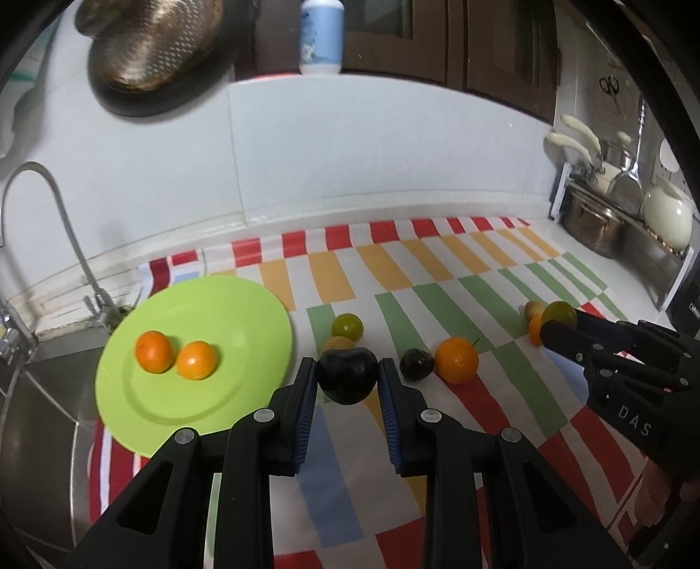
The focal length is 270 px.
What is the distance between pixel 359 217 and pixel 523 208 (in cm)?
40.6

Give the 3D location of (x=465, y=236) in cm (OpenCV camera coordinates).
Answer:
(20.4, -10.5, 42.2)

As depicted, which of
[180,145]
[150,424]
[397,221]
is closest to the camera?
[150,424]

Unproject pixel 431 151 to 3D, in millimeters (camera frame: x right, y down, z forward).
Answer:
(137, -236, 376)

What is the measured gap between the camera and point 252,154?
0.991ft

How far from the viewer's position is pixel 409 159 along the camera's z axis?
0.375 meters

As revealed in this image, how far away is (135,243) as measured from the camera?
30.7 centimetres

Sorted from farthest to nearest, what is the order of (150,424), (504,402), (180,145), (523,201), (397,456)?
(523,201) > (180,145) > (504,402) > (150,424) > (397,456)

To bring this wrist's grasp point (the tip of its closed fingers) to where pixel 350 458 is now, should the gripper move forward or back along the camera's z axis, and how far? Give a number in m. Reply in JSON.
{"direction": "forward", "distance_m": 0.035}

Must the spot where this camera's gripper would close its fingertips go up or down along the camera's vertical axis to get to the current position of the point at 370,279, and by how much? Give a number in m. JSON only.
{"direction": "up", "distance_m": 0.056}

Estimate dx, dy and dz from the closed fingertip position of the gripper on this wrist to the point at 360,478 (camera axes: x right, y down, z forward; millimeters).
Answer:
(10, 89, 23)

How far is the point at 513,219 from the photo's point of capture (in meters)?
0.481

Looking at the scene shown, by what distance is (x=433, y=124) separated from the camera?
0.344 meters

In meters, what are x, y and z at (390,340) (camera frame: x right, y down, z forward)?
(0.041, 0.041, 0.253)

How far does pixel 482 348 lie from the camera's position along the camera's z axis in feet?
0.789

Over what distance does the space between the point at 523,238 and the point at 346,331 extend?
0.422m

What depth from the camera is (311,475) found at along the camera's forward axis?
155 mm

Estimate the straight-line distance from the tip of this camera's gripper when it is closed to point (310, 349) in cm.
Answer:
11.8

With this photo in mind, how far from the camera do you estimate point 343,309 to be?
0.285 metres

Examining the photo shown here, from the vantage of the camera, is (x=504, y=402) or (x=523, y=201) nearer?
(x=504, y=402)

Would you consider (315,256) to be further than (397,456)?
Yes

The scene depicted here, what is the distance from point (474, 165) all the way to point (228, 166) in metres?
0.413

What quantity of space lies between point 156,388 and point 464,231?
49.4cm

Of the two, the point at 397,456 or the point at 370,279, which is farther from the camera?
the point at 370,279

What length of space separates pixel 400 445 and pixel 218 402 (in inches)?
7.02

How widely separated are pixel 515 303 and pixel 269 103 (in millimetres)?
401

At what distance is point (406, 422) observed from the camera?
7.3 cm
